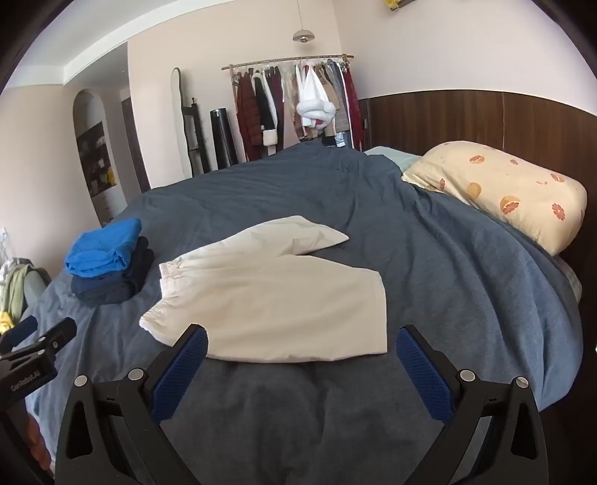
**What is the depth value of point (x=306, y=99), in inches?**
54 in

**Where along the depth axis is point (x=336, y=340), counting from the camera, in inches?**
11 in

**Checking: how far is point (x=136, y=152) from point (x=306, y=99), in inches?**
123 in

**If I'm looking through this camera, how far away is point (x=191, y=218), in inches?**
31 in

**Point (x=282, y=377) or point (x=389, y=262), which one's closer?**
point (x=282, y=377)

